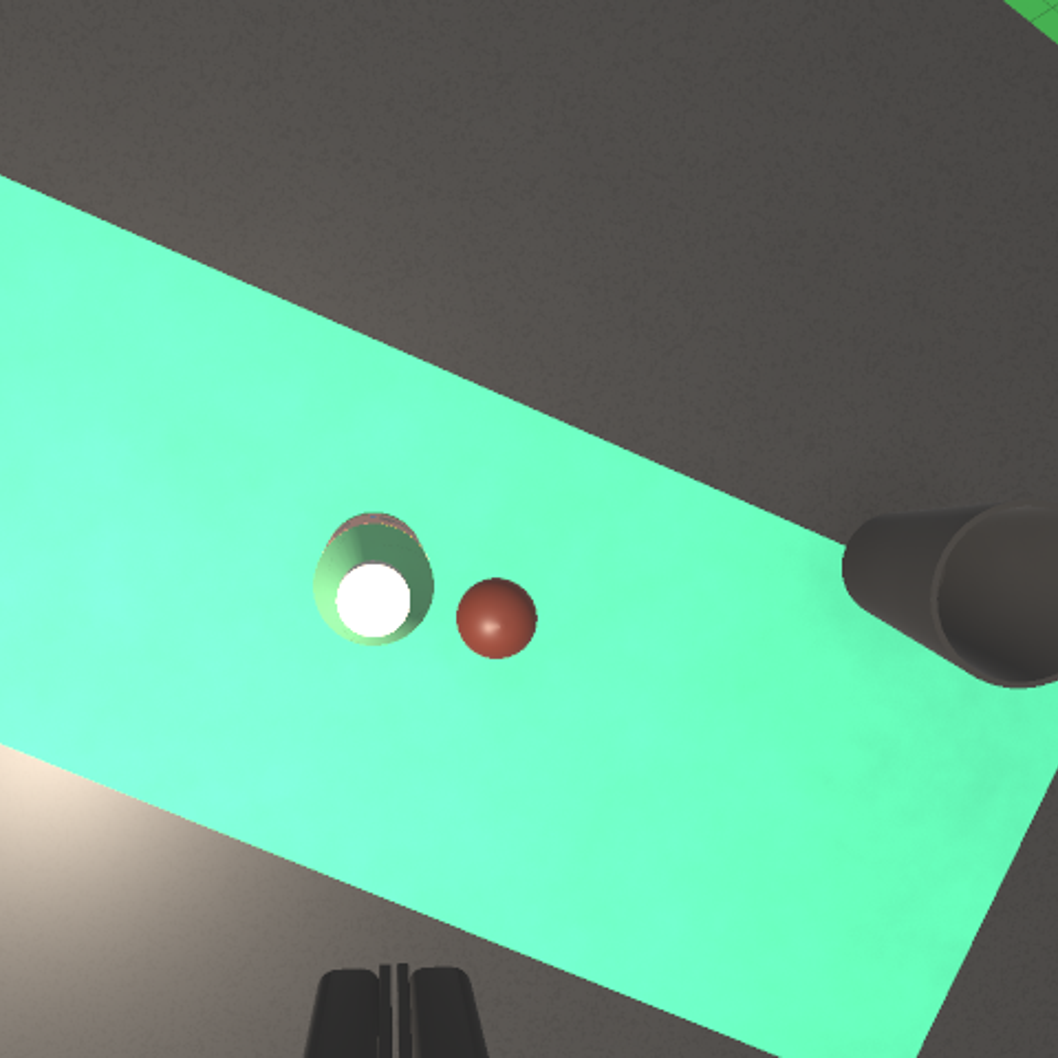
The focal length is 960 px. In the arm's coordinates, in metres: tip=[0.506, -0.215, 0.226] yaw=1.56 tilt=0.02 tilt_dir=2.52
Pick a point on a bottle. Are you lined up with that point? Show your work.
Bottle: at (373, 580)
Spot straight below the gripper: (380, 591)
Gap right in the picture: about -0.003 m
Gap up in the picture: about 0.005 m
Picture right, in the arm's axes = (cos(yaw), sin(yaw)) = (cos(1.56), sin(1.56)) = (0.011, 1.000)
Picture up, in the arm's axes = (-sin(yaw), cos(yaw)) = (-1.000, 0.011)
Move = gap right * picture right + gap up * picture up = -0.003 * (0.011, 1.000) + 0.005 * (-1.000, 0.011) = (-0.005, -0.003) m
Target = tip + move = (0.506, -0.215) + (-0.005, -0.003) = (0.501, -0.218) m
Length of the move = sqrt((-0.005)^2 + (-0.003)^2) = 0.006 m
Lined up (within 0.02 m)? 0.006 < 0.02, so yes
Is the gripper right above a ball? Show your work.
Ball: at (497, 618)
Spot straight below the gripper: (380, 591)
Gap right in the picture: about 0.058 m
Gap up in the picture: about -0.028 m
Picture right, in the arm's axes = (cos(yaw), sin(yaw)) = (cos(1.56), sin(1.56)) = (0.011, 1.000)
Picture up, in the arm's axes = (-sin(yaw), cos(yaw)) = (-1.000, 0.011)
Move = gap right * picture right + gap up * picture up = 0.058 * (0.011, 1.000) + (-0.028) * (-1.000, 0.011) = (0.029, 0.058) m
Target = tip + move = (0.506, -0.215) + (0.029, 0.058) = (0.535, -0.157) m
Length of the move = sqrt(0.029^2 + 0.058^2) = 0.065 m
Lined up (within 0.02 m)? 0.065 >= 0.02, so no
